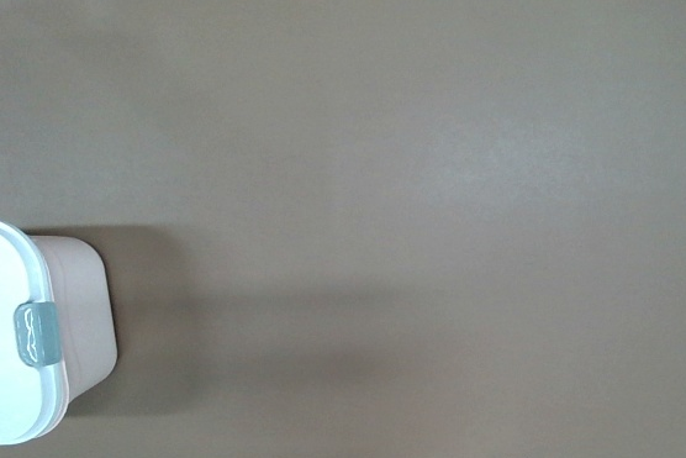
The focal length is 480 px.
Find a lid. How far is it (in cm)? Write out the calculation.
Location: (33, 394)
Endpoints: (33, 243), (33, 437)
Span in pixels = 437 - 243 = 194 px
Physical span: about 20.8 cm
Depth = focal length * physical span / span in pixels = 480 * 20.8 / 194 = 51.5 cm
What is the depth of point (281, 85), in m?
0.580
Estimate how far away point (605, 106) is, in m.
0.563
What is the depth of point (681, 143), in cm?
56.5
